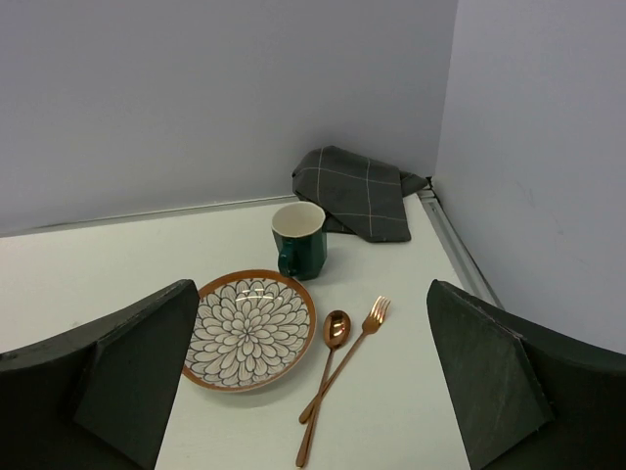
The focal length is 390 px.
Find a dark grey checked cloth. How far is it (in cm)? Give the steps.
Location: (359, 190)
Opposite edges: (292, 176), (404, 211)
Apparent size = sqrt((404 - 292)^2 + (211 - 176)^2) = 117 px
Physical size ≈ 22.4 cm
Distance = focal length * physical size / apparent size = 390 * 22.4 / 117 = 74.7 cm
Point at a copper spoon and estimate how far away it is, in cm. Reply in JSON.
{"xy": [337, 323], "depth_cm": 54.4}
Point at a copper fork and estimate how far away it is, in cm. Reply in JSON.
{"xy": [373, 322], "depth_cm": 55.2}
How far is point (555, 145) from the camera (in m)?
0.428
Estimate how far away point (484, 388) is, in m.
0.098
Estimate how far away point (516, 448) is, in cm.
8.3
